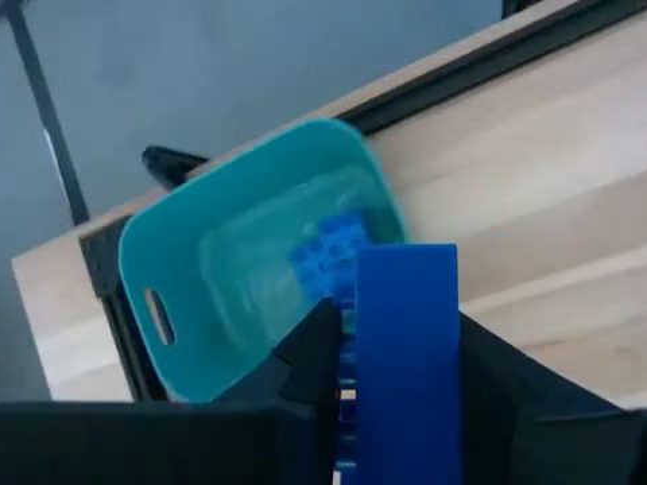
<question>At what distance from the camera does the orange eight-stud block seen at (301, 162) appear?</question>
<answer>not in view</answer>
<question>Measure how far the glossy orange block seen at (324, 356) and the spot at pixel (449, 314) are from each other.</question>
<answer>not in the image</answer>
